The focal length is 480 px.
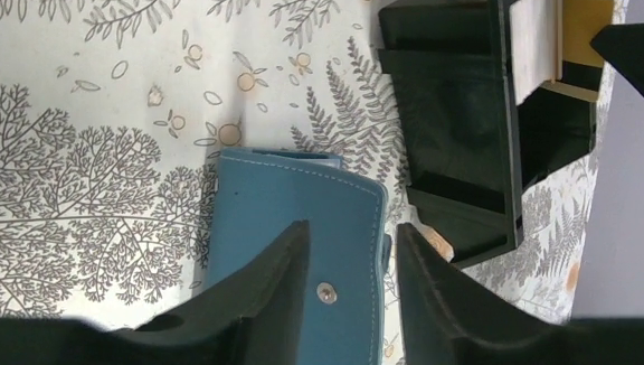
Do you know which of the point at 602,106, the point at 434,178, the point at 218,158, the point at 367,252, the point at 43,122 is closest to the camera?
the point at 43,122

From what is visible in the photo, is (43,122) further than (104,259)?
No

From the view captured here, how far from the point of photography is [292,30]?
0.731 ft

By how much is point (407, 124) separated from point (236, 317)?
0.754ft

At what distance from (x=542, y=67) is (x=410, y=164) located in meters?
0.098

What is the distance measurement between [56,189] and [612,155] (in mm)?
667

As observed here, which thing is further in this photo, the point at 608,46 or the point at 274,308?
the point at 608,46

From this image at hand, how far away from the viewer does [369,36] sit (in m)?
0.258

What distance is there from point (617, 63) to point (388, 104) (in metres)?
0.122

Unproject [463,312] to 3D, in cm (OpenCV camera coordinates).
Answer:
(2.3, 2.1, 7.7)

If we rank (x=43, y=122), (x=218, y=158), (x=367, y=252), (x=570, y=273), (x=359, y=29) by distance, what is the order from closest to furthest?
1. (x=43, y=122)
2. (x=367, y=252)
3. (x=218, y=158)
4. (x=359, y=29)
5. (x=570, y=273)

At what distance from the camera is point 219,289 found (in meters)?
0.094

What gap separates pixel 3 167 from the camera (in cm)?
15.9

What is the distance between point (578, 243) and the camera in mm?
597

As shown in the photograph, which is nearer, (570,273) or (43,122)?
(43,122)

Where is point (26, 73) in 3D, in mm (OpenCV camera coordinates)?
(-93, -35, 158)

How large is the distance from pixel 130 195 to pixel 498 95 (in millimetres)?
165

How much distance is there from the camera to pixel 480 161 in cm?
26.3

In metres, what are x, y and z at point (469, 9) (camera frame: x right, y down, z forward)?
(0.067, -0.078, 0.211)

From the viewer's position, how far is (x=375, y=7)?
25.6cm

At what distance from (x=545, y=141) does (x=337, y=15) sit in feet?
0.661

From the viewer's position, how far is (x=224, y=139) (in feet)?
0.693

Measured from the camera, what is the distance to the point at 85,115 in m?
0.172
